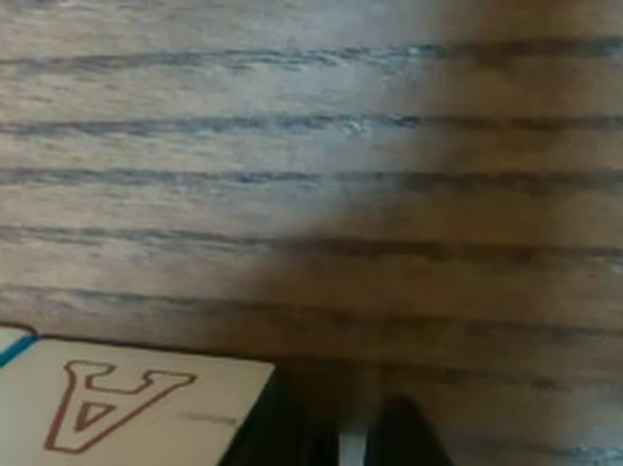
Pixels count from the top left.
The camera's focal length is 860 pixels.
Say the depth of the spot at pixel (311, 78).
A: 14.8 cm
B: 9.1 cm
B

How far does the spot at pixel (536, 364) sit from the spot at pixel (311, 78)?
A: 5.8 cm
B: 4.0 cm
B

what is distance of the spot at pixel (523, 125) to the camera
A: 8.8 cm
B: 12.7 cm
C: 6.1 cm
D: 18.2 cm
A

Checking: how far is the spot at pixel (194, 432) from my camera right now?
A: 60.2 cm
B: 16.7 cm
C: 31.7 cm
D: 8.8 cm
D

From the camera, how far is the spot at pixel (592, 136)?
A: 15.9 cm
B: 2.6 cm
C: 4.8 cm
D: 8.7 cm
D

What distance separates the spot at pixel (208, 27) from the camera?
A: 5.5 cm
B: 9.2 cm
B

